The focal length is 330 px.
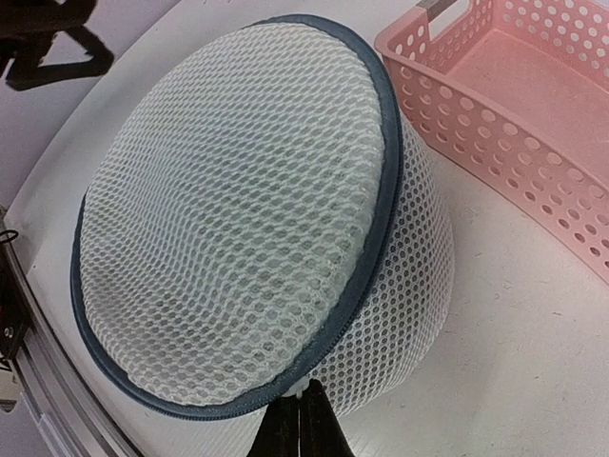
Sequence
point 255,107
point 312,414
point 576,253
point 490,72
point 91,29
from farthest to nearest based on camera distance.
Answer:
1. point 91,29
2. point 490,72
3. point 576,253
4. point 255,107
5. point 312,414

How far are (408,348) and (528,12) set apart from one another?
33.6cm

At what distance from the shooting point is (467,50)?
25.6 centimetres

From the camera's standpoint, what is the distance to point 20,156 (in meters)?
0.409

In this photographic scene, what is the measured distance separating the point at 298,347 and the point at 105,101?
0.505 m

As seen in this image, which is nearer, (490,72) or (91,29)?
(490,72)

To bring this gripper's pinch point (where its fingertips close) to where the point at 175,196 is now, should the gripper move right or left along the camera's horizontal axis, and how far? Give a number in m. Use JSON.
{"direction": "left", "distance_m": 0.055}

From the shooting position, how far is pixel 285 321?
0.291ft

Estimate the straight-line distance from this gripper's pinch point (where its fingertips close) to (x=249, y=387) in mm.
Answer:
18

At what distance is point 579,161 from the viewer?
119 millimetres

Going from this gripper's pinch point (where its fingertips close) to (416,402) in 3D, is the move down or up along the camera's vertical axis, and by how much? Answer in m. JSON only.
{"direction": "down", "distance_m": 0.055}

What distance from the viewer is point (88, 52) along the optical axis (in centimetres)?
16.0

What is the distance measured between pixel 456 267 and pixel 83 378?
1.094ft

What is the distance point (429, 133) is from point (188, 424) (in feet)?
0.913

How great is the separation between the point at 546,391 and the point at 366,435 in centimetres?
12.0

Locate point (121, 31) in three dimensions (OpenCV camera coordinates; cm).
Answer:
(-32.6, -36.4, 46.6)

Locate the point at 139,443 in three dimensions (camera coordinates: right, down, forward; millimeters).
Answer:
(-130, 175, 206)

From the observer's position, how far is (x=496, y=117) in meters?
0.150

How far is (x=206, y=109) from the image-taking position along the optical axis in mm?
142

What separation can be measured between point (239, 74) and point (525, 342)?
0.224m

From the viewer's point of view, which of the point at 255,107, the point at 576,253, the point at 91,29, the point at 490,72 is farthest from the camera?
the point at 91,29

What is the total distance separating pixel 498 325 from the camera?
0.175 m

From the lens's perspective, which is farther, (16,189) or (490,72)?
(16,189)

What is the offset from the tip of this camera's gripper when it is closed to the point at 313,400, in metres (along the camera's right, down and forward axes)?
(0.003, -0.006, -0.016)

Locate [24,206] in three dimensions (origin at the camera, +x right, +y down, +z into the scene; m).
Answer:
(-0.434, -0.037, 0.391)

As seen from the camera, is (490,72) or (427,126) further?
(490,72)

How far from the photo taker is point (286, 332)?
86mm
